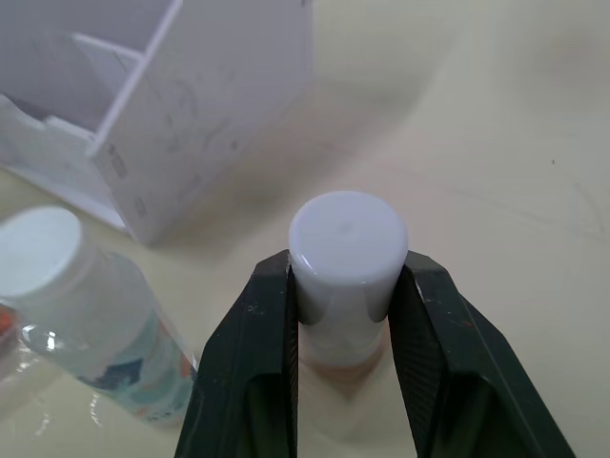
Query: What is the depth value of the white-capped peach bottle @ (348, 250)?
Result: Estimated at 7.6 cm.
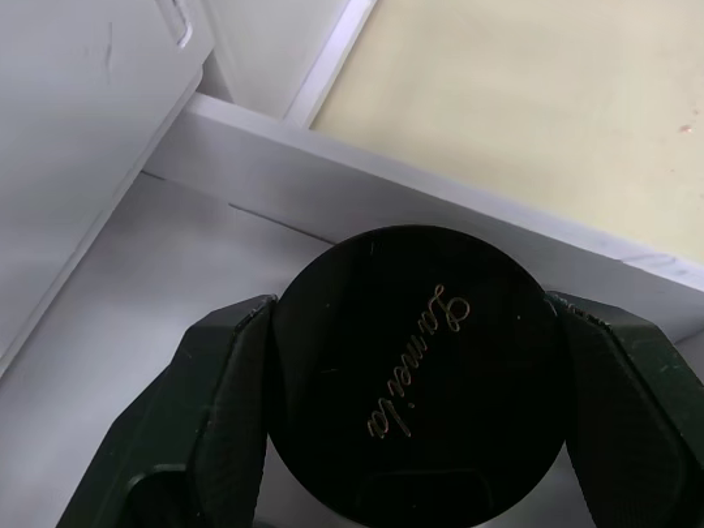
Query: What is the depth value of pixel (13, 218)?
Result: Estimated at 7.2 cm.
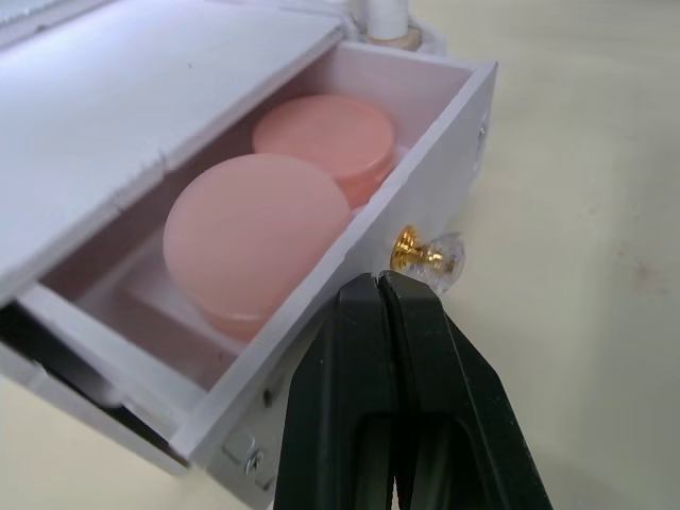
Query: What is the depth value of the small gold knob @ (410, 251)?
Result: Estimated at 10.6 cm.
